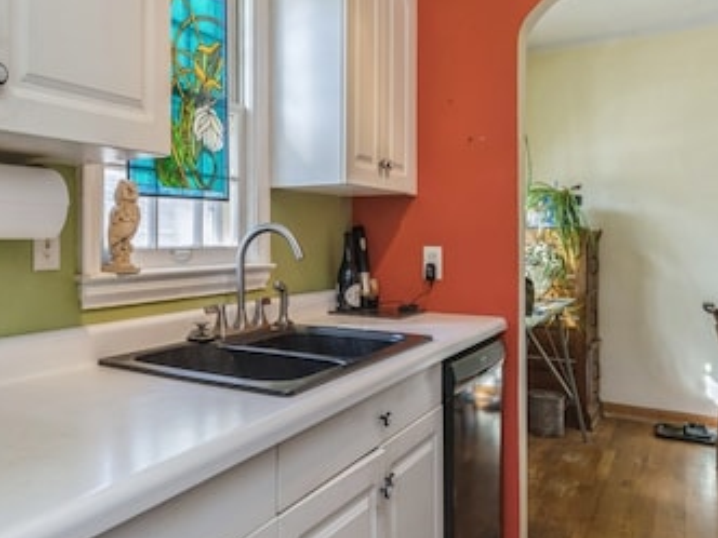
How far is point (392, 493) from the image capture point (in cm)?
156

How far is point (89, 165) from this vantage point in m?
1.40

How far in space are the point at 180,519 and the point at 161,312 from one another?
2.97ft

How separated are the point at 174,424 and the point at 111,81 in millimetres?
630

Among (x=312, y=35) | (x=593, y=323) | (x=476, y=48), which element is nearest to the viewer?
(x=312, y=35)

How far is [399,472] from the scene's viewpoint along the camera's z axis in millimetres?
1599

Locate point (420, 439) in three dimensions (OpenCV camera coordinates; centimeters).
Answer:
(14, 44, 174)

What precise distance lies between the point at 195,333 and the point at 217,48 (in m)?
0.91

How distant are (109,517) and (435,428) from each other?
1260 millimetres

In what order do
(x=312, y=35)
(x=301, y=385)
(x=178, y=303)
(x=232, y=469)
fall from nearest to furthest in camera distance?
(x=232, y=469)
(x=301, y=385)
(x=178, y=303)
(x=312, y=35)

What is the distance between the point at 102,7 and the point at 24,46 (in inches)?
7.9

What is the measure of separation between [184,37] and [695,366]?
3942 millimetres

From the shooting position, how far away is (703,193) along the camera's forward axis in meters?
4.44

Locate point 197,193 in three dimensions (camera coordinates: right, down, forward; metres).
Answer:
(-0.49, -0.23, 1.88)

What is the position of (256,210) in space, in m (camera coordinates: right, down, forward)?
(-0.35, -0.19, 2.08)

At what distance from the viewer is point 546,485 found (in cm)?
337

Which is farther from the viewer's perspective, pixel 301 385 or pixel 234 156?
pixel 234 156

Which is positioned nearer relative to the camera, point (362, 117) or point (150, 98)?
point (150, 98)

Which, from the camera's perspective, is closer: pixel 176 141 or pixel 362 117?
pixel 176 141

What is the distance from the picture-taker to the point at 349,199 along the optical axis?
2749 millimetres

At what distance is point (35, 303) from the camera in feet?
4.27

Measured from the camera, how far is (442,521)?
75.2 inches

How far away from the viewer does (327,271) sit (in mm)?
2585
